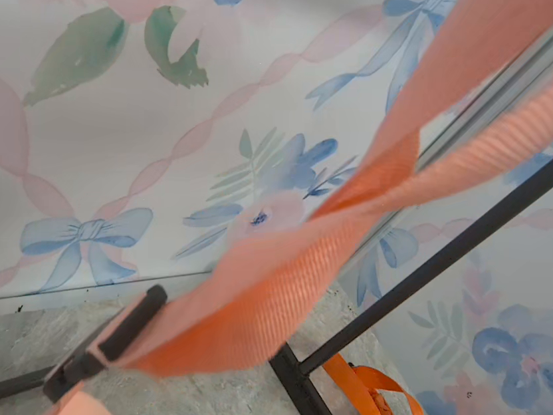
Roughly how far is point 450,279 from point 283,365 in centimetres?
32.0

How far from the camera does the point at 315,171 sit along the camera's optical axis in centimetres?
60.5

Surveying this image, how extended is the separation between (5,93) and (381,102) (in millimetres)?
425

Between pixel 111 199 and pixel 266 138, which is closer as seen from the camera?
pixel 111 199

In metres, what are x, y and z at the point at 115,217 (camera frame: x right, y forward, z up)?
(-0.168, 0.437, -0.010)

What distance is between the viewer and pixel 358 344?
707mm

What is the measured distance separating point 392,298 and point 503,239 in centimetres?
28.9

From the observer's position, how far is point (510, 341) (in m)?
0.702

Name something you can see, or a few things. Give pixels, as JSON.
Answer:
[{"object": "black buckle", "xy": [111, 347]}]

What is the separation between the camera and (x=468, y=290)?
735 millimetres

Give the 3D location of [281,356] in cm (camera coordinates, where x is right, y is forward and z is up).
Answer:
(0.0, 56.4, -17.4)

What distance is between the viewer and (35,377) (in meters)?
0.358

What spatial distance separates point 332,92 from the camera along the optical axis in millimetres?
501

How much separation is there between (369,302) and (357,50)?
1.560 ft

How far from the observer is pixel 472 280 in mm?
731

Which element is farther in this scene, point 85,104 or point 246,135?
point 246,135

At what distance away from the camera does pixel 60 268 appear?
0.443 m

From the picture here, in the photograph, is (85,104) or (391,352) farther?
(391,352)
